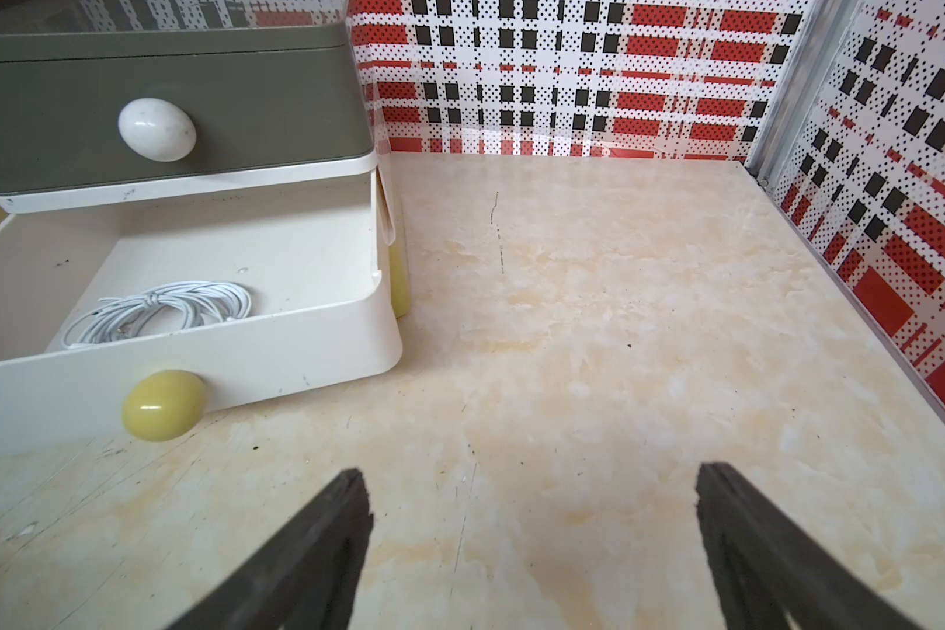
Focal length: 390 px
Straight-line range from the fingertips to the dark top tier seen at (257, 105): 24.0 cm.
